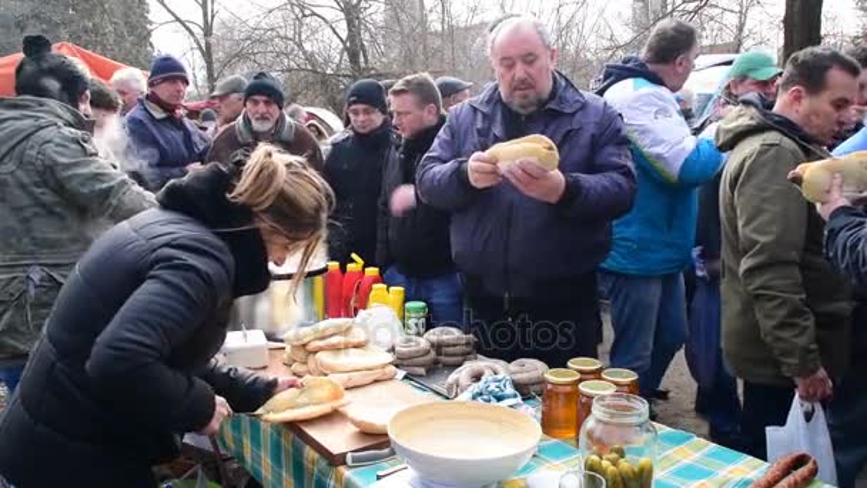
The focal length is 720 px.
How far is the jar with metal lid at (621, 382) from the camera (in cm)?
177.7
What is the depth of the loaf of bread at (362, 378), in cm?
221.3
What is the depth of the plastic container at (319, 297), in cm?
302.9
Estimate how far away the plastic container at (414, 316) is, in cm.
265.2
